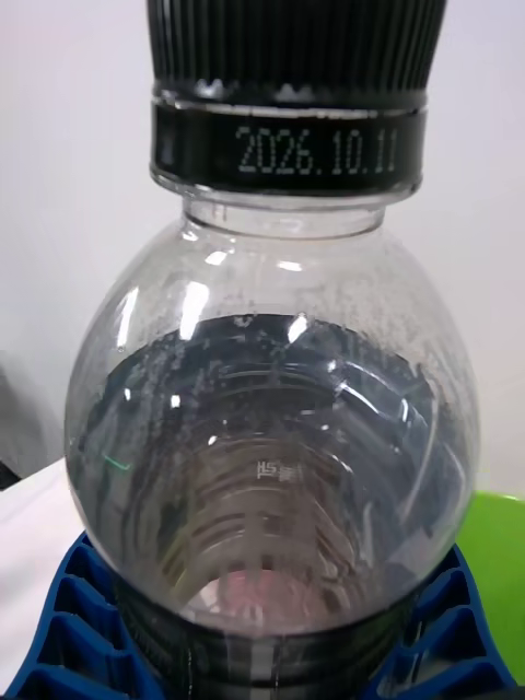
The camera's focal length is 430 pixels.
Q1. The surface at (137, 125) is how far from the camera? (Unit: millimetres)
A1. Looking through the camera, the surface at (137, 125) is about 640 mm away.

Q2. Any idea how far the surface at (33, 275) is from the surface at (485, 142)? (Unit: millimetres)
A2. Measured point to point, the surface at (33, 275) and the surface at (485, 142) are 1114 mm apart.

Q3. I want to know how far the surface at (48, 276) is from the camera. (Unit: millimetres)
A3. Seen from the camera, the surface at (48, 276) lies at a depth of 1074 mm.

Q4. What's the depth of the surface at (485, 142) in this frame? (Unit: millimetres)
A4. The camera is separated from the surface at (485, 142) by 357 mm.

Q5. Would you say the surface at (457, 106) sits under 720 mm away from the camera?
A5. Yes

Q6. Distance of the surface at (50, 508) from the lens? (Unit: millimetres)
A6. The camera sees the surface at (50, 508) at a depth of 846 mm.

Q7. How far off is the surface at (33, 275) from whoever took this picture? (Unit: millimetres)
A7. The range from the camera to the surface at (33, 275) is 1141 mm.

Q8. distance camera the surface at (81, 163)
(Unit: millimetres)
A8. From where the picture was taken, the surface at (81, 163) is about 778 mm away.

